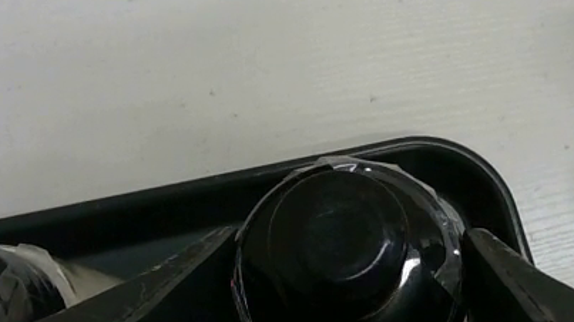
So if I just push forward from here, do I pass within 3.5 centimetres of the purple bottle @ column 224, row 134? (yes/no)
I don't see any purple bottle in this image.

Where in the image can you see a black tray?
column 486, row 180

